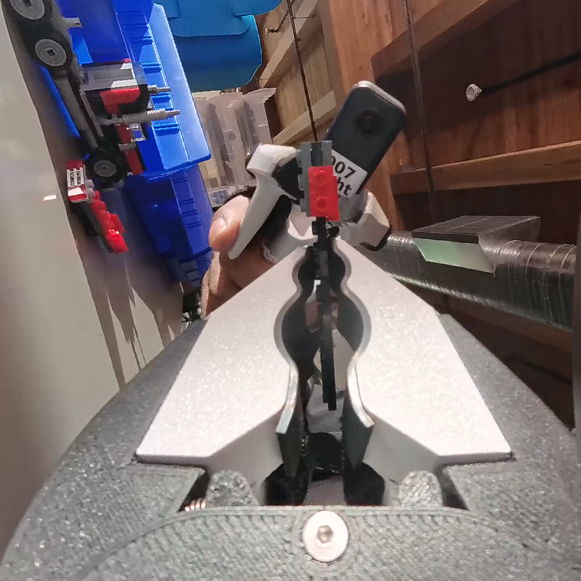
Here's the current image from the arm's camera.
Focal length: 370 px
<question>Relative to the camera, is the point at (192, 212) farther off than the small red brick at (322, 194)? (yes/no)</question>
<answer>yes</answer>
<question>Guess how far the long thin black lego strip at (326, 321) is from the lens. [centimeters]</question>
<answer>about 13.4 cm</answer>
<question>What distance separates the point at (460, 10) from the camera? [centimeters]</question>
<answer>about 257.7 cm</answer>
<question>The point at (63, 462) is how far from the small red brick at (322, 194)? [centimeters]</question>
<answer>about 9.6 cm</answer>
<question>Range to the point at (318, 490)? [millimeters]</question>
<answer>about 168 mm</answer>
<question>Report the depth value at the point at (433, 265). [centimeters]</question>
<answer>about 270.9 cm</answer>
